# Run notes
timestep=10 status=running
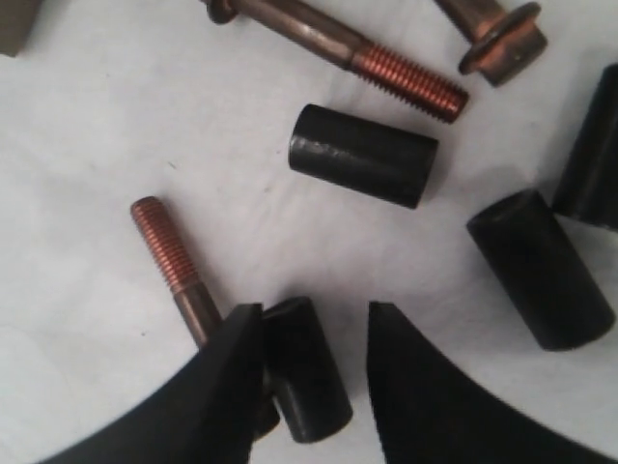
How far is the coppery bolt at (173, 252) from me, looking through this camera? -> 5.0 inches, roughly.
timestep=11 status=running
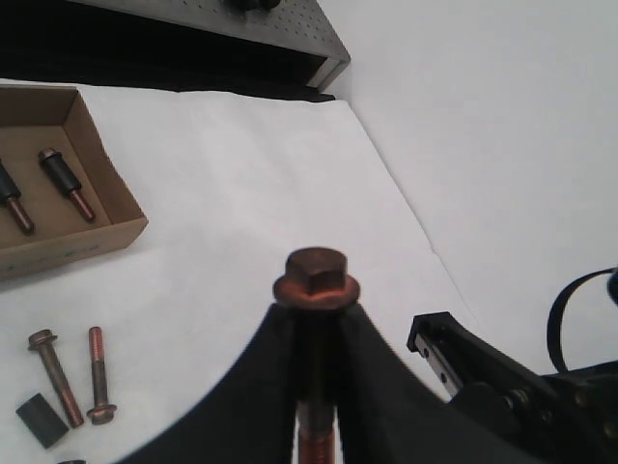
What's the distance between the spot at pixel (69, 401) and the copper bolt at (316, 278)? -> Close to 12.2 inches.
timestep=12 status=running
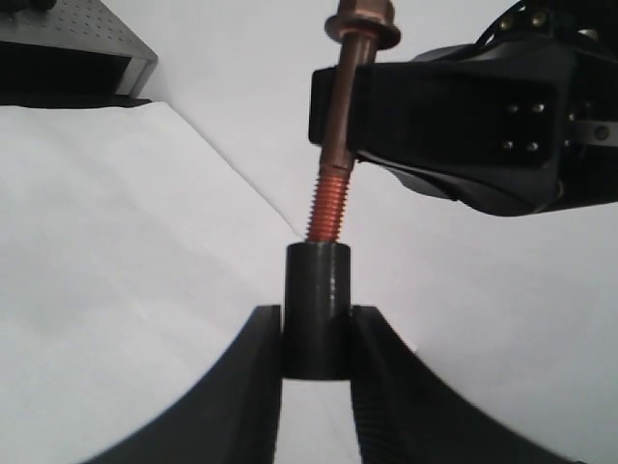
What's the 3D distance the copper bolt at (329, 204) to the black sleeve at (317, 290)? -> Around 0.9 inches, point to point.
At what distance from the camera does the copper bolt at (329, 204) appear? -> About 4.8 inches from the camera.
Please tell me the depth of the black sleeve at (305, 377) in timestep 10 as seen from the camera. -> It's 4.5 inches away.
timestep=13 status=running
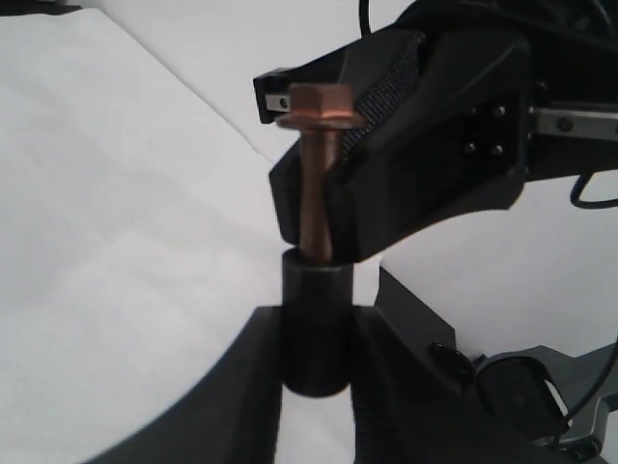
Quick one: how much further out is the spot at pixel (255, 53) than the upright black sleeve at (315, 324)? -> Around 22.1 inches deeper.
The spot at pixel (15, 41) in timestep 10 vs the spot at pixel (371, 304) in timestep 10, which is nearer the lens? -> The spot at pixel (371, 304) in timestep 10 is nearer.
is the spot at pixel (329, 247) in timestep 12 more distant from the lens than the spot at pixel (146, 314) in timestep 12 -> No.
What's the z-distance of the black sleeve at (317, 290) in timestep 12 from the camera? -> Close to 4.5 inches.
